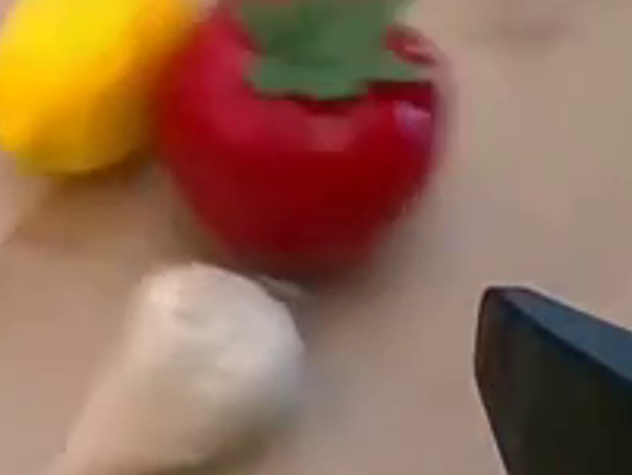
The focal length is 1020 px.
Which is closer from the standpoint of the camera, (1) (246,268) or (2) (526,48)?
(1) (246,268)

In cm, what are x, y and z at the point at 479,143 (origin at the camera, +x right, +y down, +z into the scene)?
(4.3, -2.6, 29.2)

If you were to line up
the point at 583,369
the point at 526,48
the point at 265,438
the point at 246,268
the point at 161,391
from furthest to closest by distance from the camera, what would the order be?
1. the point at 526,48
2. the point at 246,268
3. the point at 265,438
4. the point at 161,391
5. the point at 583,369

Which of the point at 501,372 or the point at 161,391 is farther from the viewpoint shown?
the point at 161,391

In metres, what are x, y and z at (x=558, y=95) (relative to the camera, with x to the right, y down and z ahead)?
(0.066, -0.040, 0.303)

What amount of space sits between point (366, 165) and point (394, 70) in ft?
0.070

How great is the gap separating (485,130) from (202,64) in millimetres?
98

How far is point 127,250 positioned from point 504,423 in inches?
6.69

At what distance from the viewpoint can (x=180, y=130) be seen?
233 mm

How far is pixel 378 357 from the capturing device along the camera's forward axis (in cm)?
25.6

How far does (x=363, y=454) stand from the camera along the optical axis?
24.3 centimetres

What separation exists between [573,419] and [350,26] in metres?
0.146

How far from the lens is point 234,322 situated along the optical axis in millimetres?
217

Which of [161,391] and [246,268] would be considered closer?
[161,391]

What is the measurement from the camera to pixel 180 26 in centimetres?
25.5

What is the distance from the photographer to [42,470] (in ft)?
0.759

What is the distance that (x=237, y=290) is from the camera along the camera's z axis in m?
0.221

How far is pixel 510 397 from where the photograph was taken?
10.7 cm

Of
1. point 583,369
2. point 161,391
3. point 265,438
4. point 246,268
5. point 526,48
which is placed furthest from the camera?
point 526,48

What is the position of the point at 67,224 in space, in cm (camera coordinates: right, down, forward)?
(-6.6, -0.3, 26.5)

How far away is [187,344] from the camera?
214mm

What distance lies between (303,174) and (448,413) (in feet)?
0.227

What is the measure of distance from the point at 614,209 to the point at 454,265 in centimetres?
4.7
